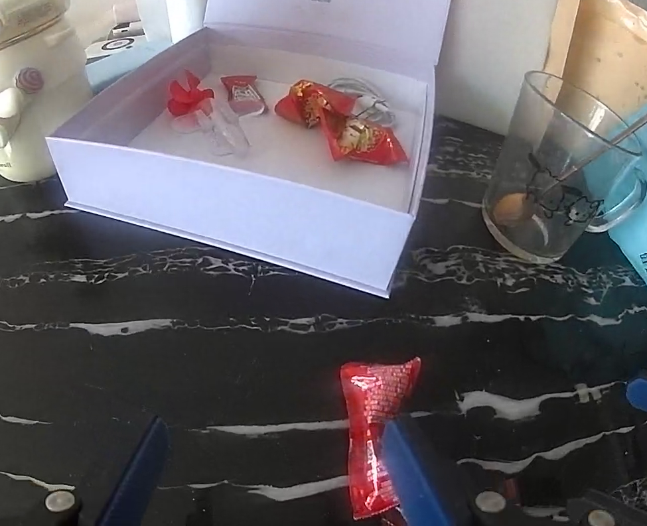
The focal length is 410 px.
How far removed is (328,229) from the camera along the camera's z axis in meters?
0.20

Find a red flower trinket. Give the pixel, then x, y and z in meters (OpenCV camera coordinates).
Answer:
(188, 95), at (-0.103, -0.136, 0.295)

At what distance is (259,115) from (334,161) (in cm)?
8.8

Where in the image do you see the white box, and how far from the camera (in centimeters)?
(238, 215), 21.0 centimeters

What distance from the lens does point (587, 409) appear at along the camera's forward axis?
193 millimetres

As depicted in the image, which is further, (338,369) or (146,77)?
(146,77)

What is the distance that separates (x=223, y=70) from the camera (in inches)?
14.85

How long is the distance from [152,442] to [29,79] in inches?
9.28

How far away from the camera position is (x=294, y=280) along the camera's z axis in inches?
8.84

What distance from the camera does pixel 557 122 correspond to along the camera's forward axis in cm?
18.5

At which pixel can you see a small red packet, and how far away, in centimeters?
(243, 95), 33.7 centimeters

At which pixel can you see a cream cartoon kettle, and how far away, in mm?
[6, 56], 174 mm

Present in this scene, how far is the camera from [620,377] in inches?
8.29

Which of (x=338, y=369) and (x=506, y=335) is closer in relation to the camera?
(x=338, y=369)

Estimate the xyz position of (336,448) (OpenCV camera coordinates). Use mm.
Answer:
(7, 81, 168)

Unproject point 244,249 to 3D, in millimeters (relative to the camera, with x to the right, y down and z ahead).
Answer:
(-45, -8, 231)

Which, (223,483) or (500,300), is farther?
(500,300)

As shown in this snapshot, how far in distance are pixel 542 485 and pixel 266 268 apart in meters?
0.19

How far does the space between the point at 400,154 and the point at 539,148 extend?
0.365 ft

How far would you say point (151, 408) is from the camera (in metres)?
0.17

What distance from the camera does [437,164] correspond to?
32.0 cm
